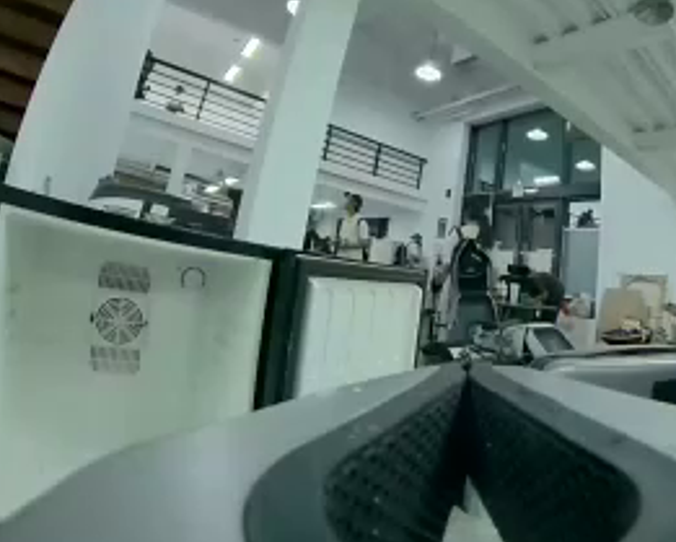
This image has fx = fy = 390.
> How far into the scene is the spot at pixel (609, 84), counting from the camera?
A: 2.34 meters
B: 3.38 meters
A: 2.34 meters
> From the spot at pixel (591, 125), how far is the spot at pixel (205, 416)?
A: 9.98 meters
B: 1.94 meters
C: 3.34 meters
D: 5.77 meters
C: 3.34 meters
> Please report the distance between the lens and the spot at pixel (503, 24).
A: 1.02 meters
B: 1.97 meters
B: 1.97 meters
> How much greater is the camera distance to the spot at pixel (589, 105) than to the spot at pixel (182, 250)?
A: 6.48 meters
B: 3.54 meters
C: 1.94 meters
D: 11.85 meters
C: 1.94 meters
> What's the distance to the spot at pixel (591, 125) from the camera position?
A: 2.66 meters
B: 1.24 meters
A: 2.66 meters
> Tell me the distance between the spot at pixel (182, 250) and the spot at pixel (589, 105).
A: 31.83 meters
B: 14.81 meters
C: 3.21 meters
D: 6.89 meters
C: 3.21 meters
